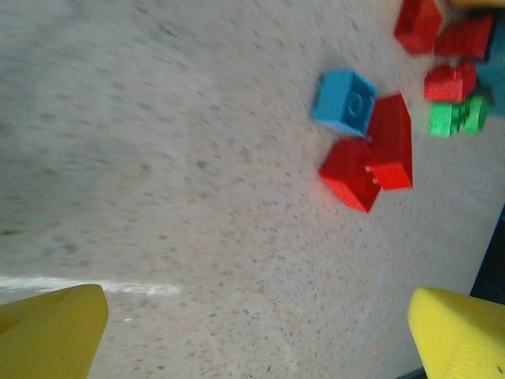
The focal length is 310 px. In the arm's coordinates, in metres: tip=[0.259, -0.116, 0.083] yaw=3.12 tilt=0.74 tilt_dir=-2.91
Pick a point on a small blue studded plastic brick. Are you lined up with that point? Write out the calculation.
Small blue studded plastic brick: pixel (342, 108)
Where the gripper would land if it went straight down: (156, 227)
Offset right in the picture ≈ 0.107 m
Offset up in the picture ≈ 0.051 m
Picture right, in the arm's axes = (cos(yaw), sin(yaw)) = (cos(3.12), sin(3.12)) = (-1.000, 0.022)
Picture up, in the arm's axes = (-sin(yaw), cos(yaw)) = (-0.022, -1.000)
Move = offset right × picture right + offset up × picture up = 0.107 × (-1.000, 0.022) + 0.051 × (-0.022, -1.000) = (-0.108, -0.049) m
Goal = tip + move = (0.259, -0.116) + (-0.108, -0.049) = (0.151, -0.165) m
Distance to move = √((-0.108)² + (-0.049)²) = 0.119 m
Lined up (within 0.02 m)? 0.119 ≥ 0.02, so no
